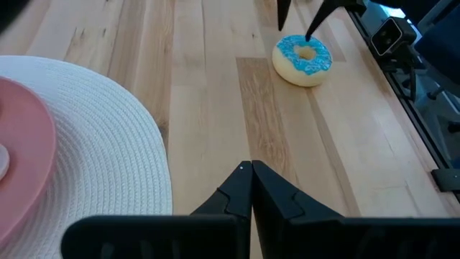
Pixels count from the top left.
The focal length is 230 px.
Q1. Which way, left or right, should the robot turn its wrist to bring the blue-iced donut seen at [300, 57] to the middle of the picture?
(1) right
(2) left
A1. 1

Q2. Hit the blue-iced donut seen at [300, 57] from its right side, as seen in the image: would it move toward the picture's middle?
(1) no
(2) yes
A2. 2

